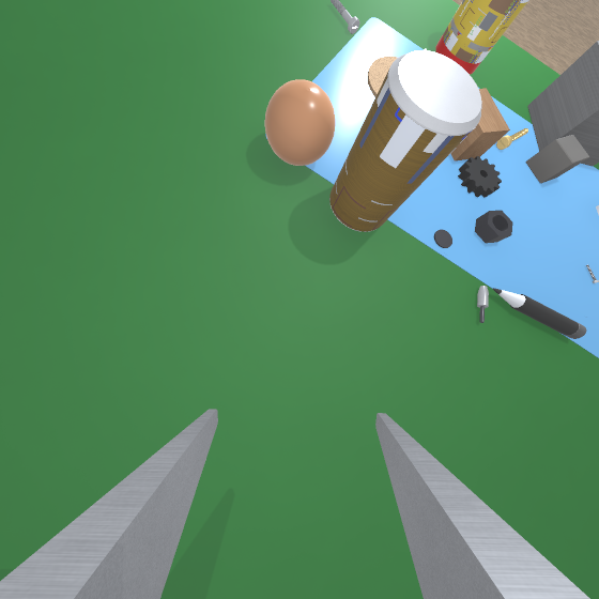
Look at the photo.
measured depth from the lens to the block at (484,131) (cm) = 28
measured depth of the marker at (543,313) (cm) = 26
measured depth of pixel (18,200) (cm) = 20
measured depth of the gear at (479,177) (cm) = 30
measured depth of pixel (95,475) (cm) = 17
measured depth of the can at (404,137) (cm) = 16
